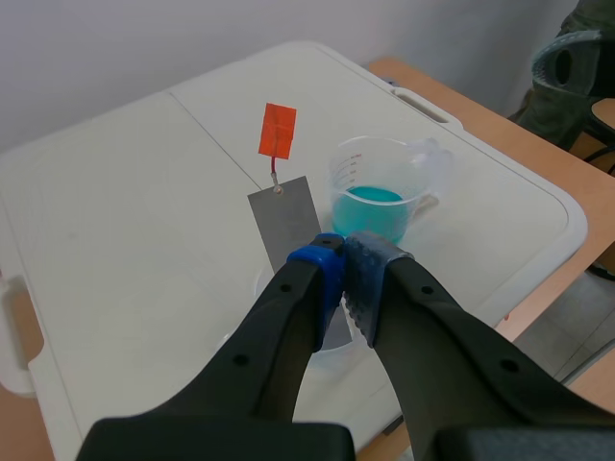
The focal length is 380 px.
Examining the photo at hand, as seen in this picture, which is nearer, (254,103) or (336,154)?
(336,154)

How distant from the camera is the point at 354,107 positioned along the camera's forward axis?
531 millimetres

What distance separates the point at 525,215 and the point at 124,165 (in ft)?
1.547

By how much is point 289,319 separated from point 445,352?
0.033 m

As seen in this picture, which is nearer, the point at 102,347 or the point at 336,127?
the point at 102,347

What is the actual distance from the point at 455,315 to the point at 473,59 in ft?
4.662

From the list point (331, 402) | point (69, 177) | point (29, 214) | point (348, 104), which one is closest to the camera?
point (331, 402)

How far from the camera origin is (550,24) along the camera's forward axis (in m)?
1.328

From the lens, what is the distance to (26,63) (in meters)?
0.557

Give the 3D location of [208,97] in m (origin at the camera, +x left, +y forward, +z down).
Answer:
(0.150, 0.551, -0.206)

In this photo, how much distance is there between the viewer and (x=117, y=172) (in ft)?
1.505

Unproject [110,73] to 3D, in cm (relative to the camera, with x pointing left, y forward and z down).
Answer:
(34.1, 64.0, -28.2)

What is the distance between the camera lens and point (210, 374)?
0.066 m

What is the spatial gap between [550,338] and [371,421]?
100.2 centimetres

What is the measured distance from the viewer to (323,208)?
42.0 centimetres

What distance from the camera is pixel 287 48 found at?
0.636 m

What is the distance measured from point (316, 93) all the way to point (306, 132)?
9.1cm

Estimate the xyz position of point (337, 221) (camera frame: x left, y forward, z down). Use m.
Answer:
(-0.027, 0.375, -0.016)

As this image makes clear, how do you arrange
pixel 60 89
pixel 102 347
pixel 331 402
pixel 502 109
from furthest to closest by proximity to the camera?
pixel 502 109, pixel 60 89, pixel 102 347, pixel 331 402

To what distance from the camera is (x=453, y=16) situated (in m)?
1.047

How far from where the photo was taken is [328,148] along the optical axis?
480mm

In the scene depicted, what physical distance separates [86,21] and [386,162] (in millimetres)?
528

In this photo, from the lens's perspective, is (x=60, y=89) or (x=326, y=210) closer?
(x=326, y=210)
